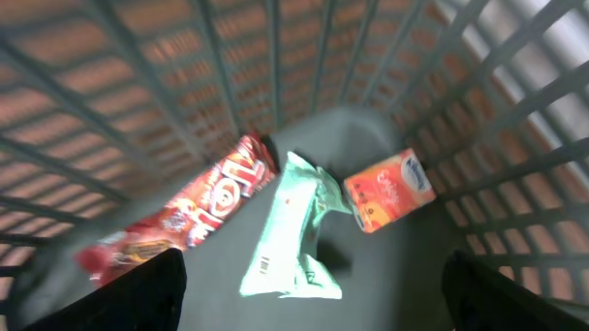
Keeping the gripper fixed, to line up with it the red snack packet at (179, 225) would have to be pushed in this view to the right.
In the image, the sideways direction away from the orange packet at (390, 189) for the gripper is left.
